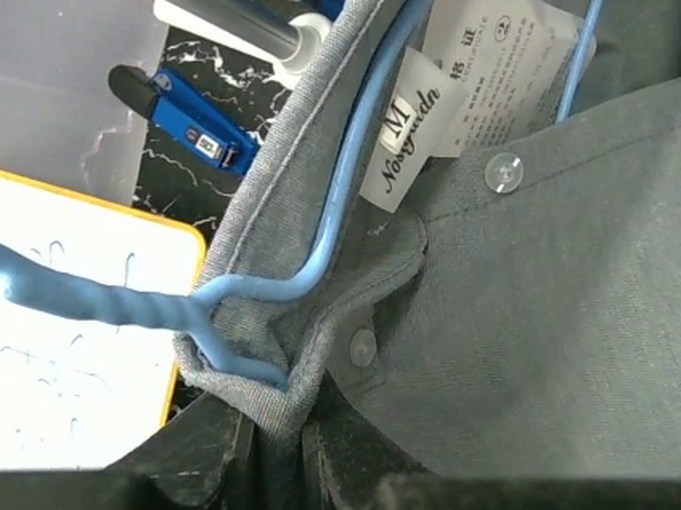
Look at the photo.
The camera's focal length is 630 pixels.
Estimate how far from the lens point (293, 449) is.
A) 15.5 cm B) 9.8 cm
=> B
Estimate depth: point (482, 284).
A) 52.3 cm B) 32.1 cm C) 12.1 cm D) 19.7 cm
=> D
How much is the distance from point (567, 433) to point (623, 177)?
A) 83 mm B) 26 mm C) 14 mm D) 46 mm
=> A
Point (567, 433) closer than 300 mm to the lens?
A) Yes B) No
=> A
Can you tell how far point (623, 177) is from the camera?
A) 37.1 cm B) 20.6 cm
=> B
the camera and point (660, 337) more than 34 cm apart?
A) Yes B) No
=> B
